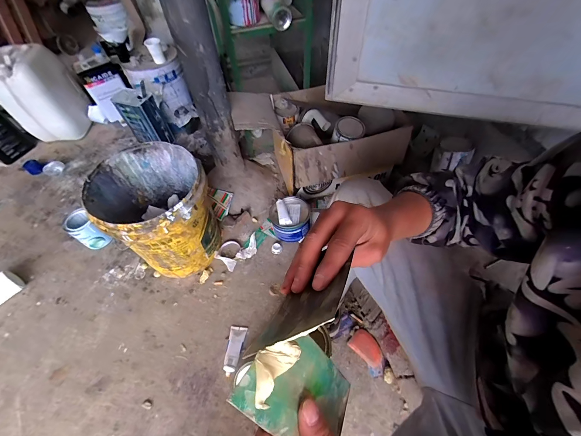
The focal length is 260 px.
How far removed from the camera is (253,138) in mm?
1241

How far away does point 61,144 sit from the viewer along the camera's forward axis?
134.5cm

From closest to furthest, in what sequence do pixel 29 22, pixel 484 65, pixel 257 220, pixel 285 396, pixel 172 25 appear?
pixel 285 396 < pixel 484 65 < pixel 172 25 < pixel 257 220 < pixel 29 22

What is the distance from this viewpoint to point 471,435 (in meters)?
0.383

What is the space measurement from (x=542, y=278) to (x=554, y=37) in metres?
0.424

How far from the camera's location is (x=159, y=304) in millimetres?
884

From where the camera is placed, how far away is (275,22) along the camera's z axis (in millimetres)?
813

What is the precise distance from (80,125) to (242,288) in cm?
124.2

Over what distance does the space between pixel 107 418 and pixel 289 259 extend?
0.676 m

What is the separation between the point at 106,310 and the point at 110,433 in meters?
0.347

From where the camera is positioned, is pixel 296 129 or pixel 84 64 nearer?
pixel 296 129

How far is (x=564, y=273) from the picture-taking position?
254mm

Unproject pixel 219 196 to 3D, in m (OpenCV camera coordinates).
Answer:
(-0.286, -0.087, 1.055)

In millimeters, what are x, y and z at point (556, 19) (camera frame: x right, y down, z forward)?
(412, -309, 408)

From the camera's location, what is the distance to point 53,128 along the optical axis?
129.4 centimetres

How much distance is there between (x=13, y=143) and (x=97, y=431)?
4.472 feet

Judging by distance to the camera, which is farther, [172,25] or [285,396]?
[172,25]

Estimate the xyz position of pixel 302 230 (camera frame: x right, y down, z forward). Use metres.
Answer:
(0.044, 0.045, 0.949)

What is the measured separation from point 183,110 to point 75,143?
0.598 metres

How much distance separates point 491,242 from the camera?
36.6 cm

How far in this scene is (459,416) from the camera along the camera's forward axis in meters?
0.398

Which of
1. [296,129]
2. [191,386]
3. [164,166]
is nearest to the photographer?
[191,386]

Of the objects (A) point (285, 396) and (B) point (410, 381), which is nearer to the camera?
(A) point (285, 396)
